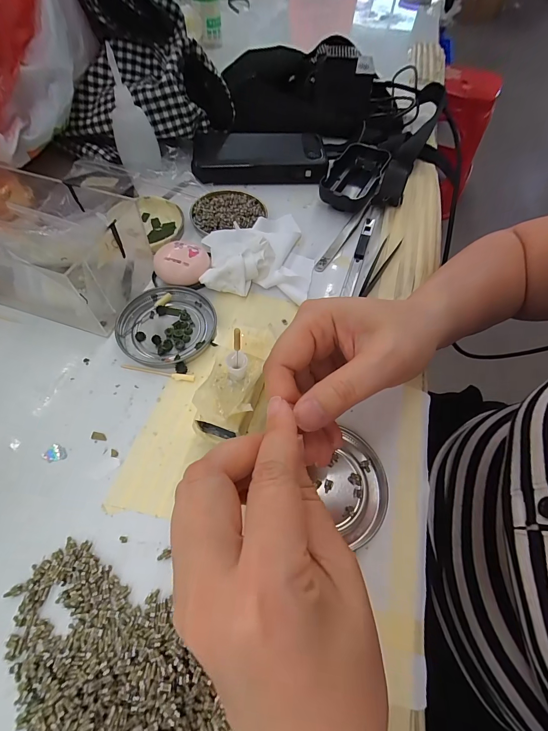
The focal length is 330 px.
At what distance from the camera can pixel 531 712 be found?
231 millimetres

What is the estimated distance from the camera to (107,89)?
1.177ft

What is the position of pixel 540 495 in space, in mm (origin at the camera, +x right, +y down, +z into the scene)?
(161, 79, 197)

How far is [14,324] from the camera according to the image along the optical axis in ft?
0.895

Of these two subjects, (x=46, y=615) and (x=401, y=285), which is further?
(x=401, y=285)

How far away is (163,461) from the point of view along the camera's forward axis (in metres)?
0.221

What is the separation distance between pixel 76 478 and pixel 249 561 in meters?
0.167

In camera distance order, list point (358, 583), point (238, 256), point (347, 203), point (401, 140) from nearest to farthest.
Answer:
point (358, 583) → point (238, 256) → point (347, 203) → point (401, 140)

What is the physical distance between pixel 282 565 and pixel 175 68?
0.455 metres

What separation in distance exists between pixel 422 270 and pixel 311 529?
276 mm

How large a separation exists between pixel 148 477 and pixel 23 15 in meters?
0.424

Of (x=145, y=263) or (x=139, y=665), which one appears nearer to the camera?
(x=139, y=665)

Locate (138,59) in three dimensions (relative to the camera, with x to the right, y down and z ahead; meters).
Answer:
(-0.151, -0.342, 0.365)

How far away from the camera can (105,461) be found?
22.0 centimetres

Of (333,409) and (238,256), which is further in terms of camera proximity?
(238,256)

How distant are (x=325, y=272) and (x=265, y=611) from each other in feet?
0.923

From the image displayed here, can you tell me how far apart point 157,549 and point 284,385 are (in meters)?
0.129

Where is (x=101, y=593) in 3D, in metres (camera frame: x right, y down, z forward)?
(-0.095, 0.126, 0.181)

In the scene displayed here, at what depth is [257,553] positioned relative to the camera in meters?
0.102

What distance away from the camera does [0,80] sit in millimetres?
276

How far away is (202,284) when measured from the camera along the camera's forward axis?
290 millimetres

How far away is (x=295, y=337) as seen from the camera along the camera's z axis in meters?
0.178

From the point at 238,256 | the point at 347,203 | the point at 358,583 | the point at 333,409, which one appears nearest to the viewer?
the point at 358,583
